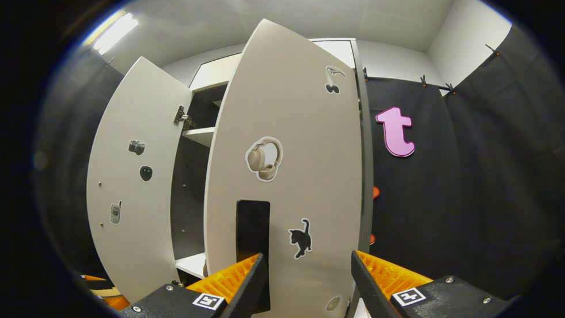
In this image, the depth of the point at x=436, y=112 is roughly 0.690 m.
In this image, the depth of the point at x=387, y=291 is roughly 0.067 m.
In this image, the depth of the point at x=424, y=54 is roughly 1.349 m.
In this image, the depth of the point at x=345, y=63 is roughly 0.349 m.
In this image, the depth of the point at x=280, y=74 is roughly 0.242 m.
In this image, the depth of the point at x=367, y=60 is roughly 1.504 m.
